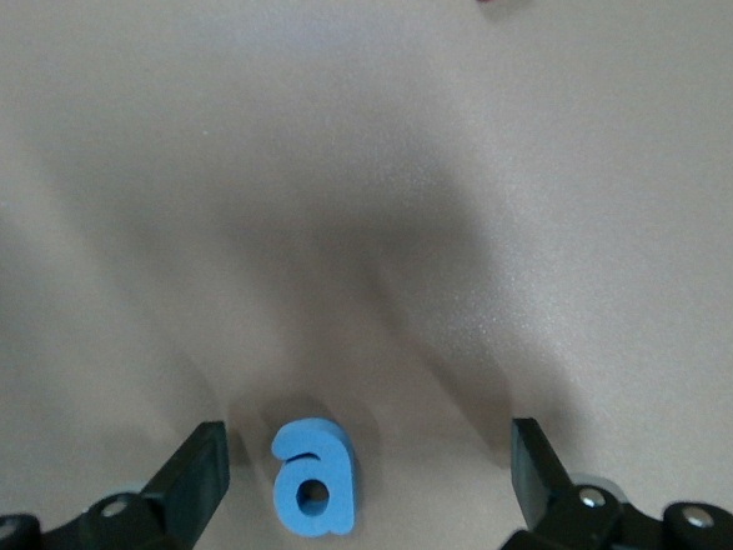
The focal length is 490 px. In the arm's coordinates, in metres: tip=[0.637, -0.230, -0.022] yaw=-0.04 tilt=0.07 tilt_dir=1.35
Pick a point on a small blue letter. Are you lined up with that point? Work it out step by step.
Small blue letter: at (315, 484)
Going straight down, the gripper lands at: (370, 428)
Error right in the picture ≈ -0.017 m
Error up in the picture ≈ -0.011 m
Picture right, in the arm's axes = (cos(yaw), sin(yaw)) = (cos(-0.04), sin(-0.04)) = (0.999, -0.040)
Picture up, in the arm's axes = (-sin(yaw), cos(yaw)) = (0.040, 0.999)
Move = error right × picture right + error up × picture up = -0.017 × (0.999, -0.040) + (-0.011) × (0.040, 0.999) = (-0.017, -0.010) m
New position = tip + move = (0.637, -0.230) + (-0.017, -0.010) = (0.620, -0.240) m
Length of the move = √((-0.017)² + (-0.010)²) = 0.01972 m
Lined up (within 0.02 m)? 0.01972 < 0.02, so yes
